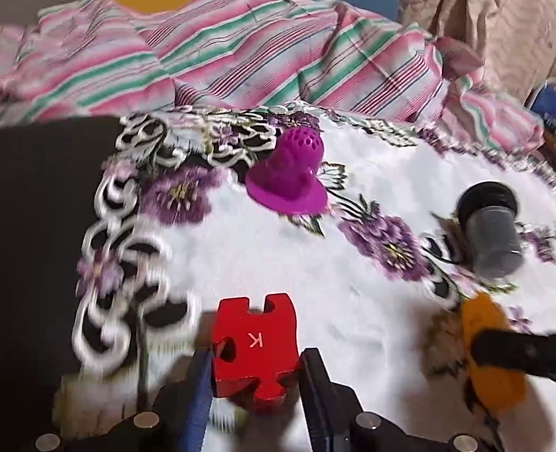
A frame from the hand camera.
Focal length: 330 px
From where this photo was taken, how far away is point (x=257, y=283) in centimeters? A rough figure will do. 16
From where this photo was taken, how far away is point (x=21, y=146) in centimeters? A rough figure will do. 21
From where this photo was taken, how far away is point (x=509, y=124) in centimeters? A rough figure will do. 48
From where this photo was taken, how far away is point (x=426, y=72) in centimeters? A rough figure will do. 45
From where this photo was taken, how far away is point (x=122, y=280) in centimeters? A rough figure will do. 14
